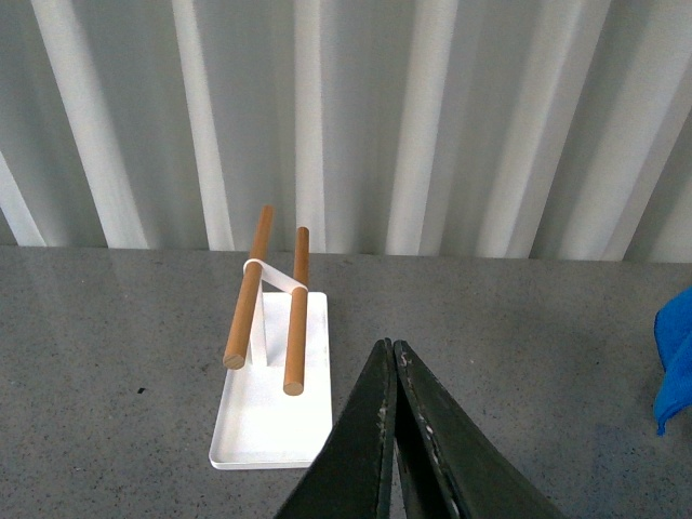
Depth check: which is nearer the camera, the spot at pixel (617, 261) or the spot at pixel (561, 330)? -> the spot at pixel (561, 330)
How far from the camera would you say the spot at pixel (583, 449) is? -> around 402 mm
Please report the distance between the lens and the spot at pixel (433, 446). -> around 67 mm
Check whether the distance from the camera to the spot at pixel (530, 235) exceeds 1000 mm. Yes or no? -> no
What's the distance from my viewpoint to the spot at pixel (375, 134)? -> around 617 mm
